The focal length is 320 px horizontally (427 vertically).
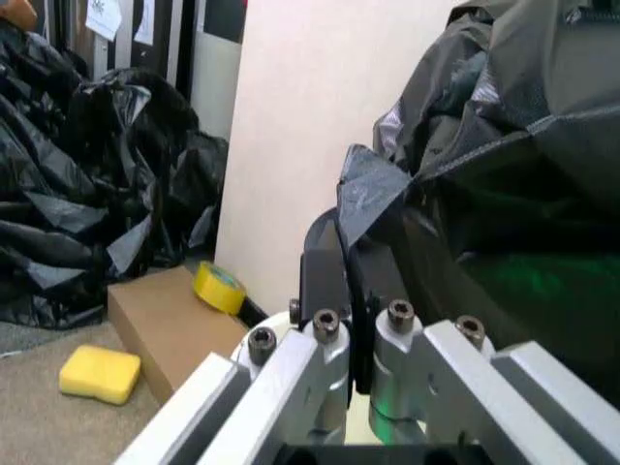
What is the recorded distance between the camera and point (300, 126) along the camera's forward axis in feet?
2.116

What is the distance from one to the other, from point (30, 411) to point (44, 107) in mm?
515

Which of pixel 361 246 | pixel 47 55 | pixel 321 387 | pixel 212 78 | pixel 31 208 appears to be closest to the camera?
pixel 321 387

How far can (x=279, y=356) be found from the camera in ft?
0.241

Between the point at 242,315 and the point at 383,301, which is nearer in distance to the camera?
the point at 383,301

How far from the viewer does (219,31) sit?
129.1cm

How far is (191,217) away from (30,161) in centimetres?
37.4

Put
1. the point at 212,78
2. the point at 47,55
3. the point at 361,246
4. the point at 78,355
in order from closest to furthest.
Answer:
the point at 361,246
the point at 78,355
the point at 47,55
the point at 212,78

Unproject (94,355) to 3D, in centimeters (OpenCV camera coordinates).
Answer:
(-37.5, 16.1, 54.9)

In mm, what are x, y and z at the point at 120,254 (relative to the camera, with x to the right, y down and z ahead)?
(-401, 34, 672)

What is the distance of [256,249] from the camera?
2.470 ft

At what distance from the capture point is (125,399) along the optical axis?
0.527 meters

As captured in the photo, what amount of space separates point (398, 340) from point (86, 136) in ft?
2.721

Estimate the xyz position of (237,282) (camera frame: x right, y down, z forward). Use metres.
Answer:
(-0.172, 0.091, 0.782)

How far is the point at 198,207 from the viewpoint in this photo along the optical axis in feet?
3.056

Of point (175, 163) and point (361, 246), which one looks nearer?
point (361, 246)

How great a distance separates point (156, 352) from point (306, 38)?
528mm

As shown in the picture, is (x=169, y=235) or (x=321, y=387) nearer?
(x=321, y=387)

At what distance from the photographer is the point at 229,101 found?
3.375 ft

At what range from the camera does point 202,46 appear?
41.61 inches

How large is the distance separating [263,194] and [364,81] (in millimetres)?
296

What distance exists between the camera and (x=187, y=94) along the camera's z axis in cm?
112.7

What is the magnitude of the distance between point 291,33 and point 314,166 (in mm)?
211
